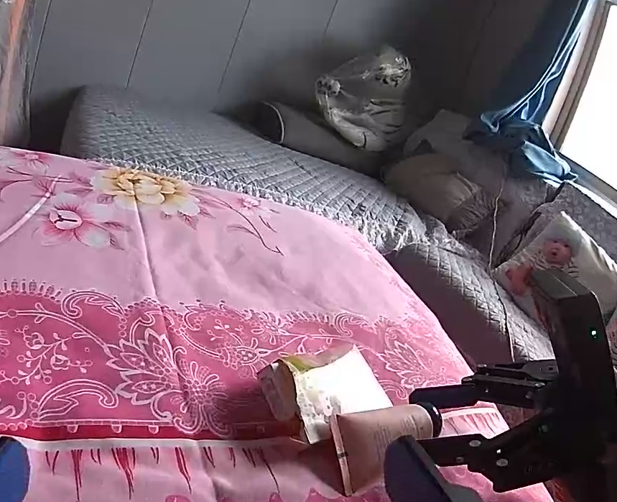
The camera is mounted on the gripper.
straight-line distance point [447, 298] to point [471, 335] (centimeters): 13
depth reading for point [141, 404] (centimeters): 23
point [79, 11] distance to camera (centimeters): 139
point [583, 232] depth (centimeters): 137
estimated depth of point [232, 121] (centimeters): 185
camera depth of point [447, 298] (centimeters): 116
